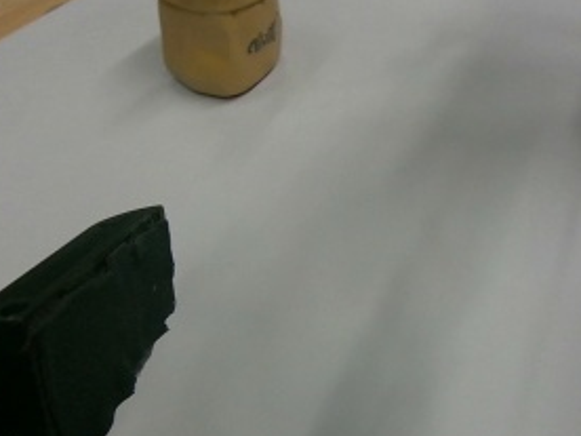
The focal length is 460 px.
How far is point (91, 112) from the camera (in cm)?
29.2
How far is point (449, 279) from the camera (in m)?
0.234
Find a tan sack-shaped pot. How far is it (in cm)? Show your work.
Location: (222, 22)
Opposite edges: (161, 27), (281, 27)
Span in the image = 281 - 161 = 120 px
Physical span: about 7.6 cm
Distance = focal length * physical span / span in the image = 460 * 7.6 / 120 = 29.1 cm
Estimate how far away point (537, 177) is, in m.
0.282
